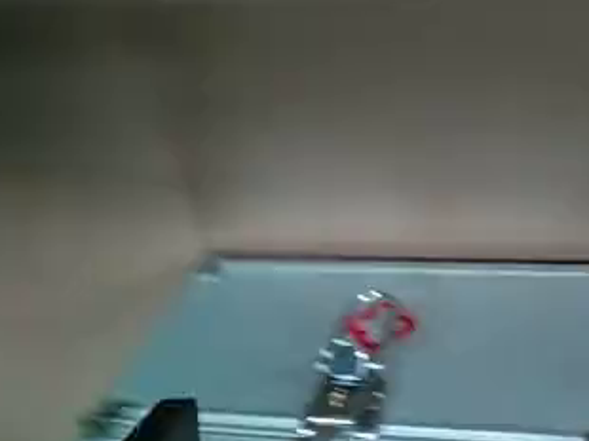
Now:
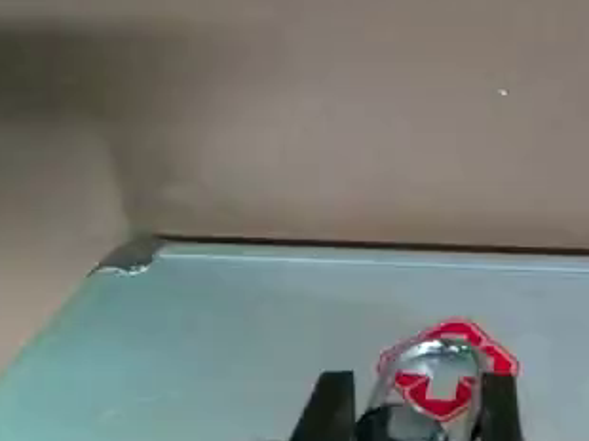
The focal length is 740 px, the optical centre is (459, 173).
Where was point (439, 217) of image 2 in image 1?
[384, 243]
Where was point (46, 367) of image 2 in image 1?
[171, 336]
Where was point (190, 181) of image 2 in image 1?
[239, 225]
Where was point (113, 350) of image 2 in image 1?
[205, 326]
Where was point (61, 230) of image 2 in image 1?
[161, 254]
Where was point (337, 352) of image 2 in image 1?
[324, 323]
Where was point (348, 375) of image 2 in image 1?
on the gripper
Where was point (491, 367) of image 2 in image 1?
[400, 329]
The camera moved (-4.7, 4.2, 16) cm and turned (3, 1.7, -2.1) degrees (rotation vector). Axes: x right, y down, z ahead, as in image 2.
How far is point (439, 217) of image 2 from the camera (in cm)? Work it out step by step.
Same point in image 1: (384, 243)
Lens distortion: small
Corrected for the turn = (384, 243) rotated by (-3, -1.7, 2.1) degrees = (358, 279)
Parallax in x = 358 − 439 = -81 px
Pixels from centre = 358 − 459 = -101 px
Depth = (focal length × move right − pixels from centre × move ahead) / parallax = (740 × (-4.7) − (-101) × 16) / (-81) = (-3478 − (-1616)) / (-81) = -1862 / (-81) = 23.0 cm
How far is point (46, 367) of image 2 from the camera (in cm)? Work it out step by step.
Same point in image 1: (171, 336)
Lens distortion: small
Corrected for the turn = (171, 336) rotated by (-3, -1.7, 2.1) degrees = (135, 368)
Parallax in x = 135 − 46 = 89 px
Pixels from centre = 135 − 459 = -324 px
Depth = (focal length × move right − pixels from centre × move ahead) / parallax = (740 × (-4.7) − (-324) × 16) / 89 = (-3478 − (-5184)) / 89 = 1706 / 89 = 19.2 cm
